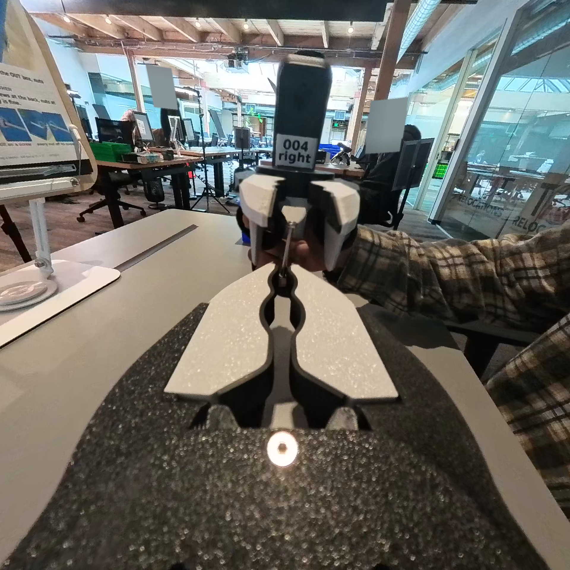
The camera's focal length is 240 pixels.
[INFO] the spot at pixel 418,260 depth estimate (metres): 0.315
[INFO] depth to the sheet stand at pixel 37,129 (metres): 0.324
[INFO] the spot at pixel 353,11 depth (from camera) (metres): 3.059
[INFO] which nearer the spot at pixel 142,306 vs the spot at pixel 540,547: spot at pixel 540,547
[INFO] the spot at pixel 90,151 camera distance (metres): 0.402
